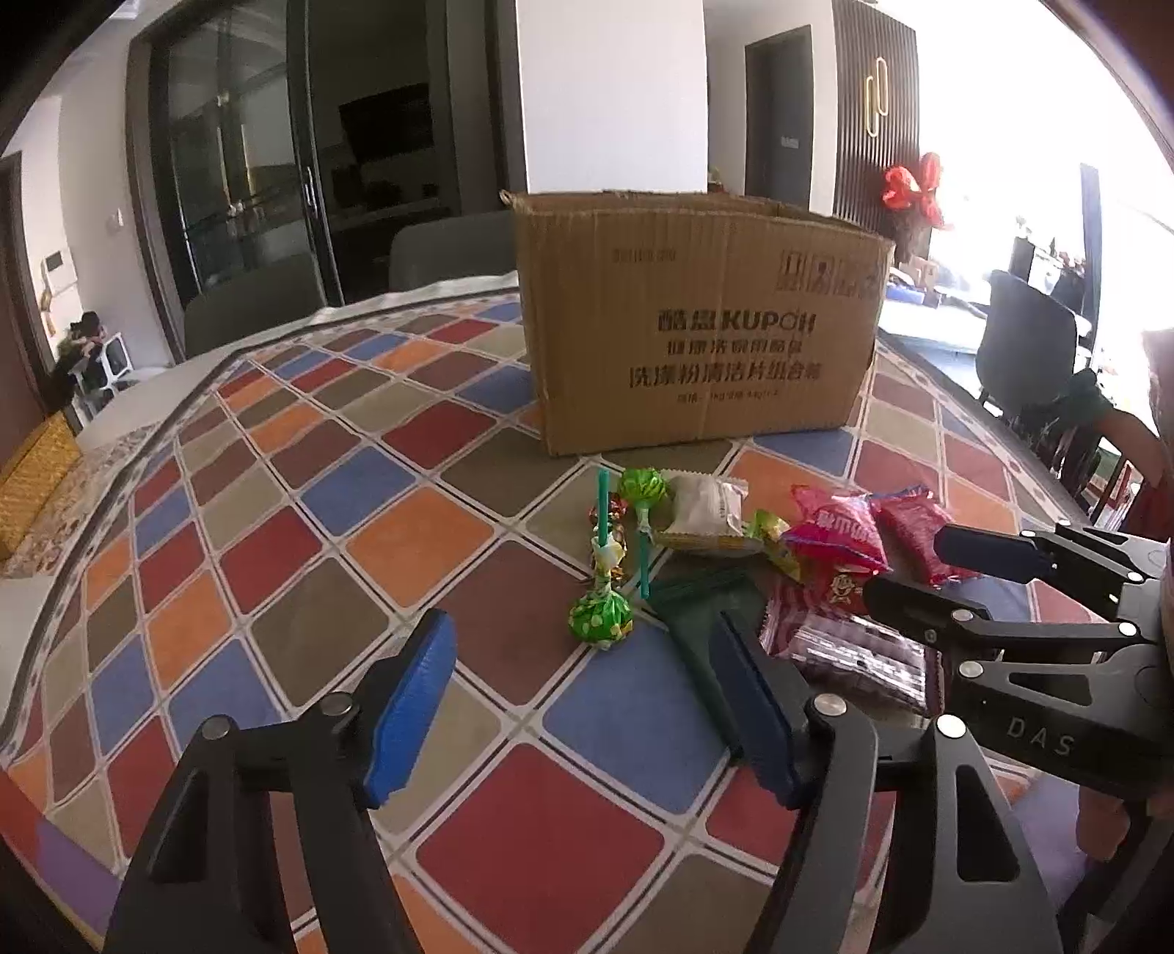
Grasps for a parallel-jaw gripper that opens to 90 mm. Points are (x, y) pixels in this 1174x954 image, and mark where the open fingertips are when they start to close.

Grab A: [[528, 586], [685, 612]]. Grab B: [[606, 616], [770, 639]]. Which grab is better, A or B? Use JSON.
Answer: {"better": "A", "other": "finger_hits_object"}

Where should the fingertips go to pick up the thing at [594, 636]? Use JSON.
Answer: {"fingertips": [[572, 560], [638, 569]]}

